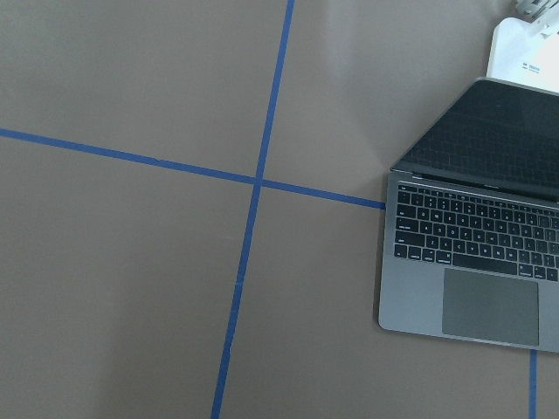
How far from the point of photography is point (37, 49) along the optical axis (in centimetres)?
53.8

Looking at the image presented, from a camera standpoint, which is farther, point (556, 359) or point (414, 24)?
point (414, 24)

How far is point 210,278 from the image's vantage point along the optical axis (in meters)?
0.501

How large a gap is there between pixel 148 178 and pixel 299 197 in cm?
19.7

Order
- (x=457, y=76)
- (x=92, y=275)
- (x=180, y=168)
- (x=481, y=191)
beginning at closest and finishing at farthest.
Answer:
1. (x=92, y=275)
2. (x=180, y=168)
3. (x=481, y=191)
4. (x=457, y=76)

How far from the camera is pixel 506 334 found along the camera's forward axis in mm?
525

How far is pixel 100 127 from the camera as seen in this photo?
52.6cm

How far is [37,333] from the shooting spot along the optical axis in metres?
0.465

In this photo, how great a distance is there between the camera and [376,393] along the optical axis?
496mm

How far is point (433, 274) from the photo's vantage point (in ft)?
1.738

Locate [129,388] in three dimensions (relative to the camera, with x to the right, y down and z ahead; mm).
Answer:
(-172, 204, 464)

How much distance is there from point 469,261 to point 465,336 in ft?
0.319

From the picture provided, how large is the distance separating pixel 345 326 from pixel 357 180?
193 millimetres

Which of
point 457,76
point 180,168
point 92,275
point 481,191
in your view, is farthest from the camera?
point 457,76

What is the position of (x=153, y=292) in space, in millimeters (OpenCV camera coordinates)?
(-152, 99, 489)

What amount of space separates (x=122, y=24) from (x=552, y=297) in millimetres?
695

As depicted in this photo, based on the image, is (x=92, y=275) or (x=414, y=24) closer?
(x=92, y=275)

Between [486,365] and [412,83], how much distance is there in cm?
40.1

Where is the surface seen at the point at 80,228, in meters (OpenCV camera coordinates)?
(-0.243, 0.021, 0.495)

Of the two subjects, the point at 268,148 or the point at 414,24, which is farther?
the point at 414,24

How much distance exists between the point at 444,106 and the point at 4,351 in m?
0.652

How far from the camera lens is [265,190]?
53.4cm

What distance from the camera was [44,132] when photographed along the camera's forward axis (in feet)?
1.690
